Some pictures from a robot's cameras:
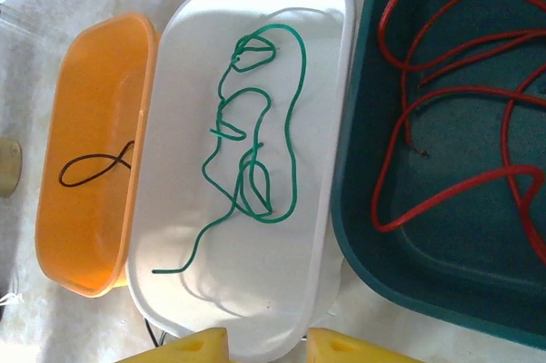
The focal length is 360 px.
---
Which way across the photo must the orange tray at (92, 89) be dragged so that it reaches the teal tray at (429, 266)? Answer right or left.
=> right
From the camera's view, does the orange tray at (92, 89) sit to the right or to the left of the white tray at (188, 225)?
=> left
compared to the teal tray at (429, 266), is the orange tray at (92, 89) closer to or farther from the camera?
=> farther
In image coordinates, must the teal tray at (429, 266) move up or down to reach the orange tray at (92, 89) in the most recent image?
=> up
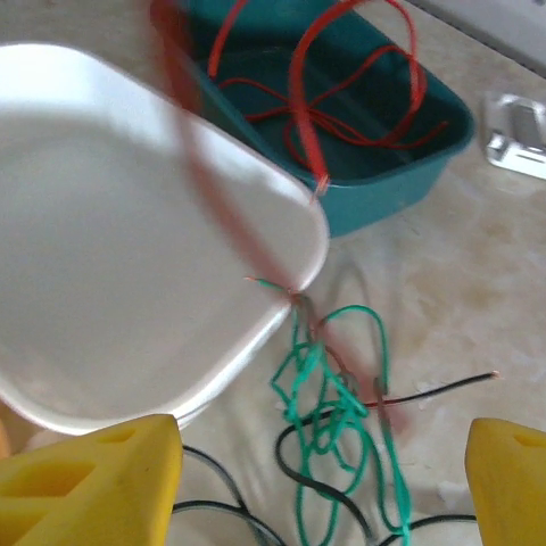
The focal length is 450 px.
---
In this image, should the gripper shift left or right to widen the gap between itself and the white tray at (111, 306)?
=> right
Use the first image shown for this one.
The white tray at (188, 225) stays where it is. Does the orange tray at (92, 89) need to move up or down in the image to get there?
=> down
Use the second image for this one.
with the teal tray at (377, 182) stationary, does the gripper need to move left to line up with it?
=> nope
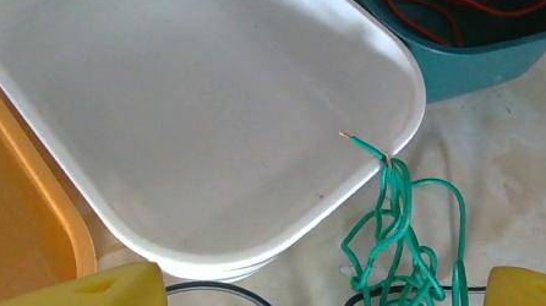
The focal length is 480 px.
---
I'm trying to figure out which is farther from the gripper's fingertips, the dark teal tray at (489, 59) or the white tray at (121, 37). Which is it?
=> the white tray
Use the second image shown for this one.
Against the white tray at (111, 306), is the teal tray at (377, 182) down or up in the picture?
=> up
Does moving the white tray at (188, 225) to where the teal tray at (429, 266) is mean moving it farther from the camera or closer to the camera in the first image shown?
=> closer
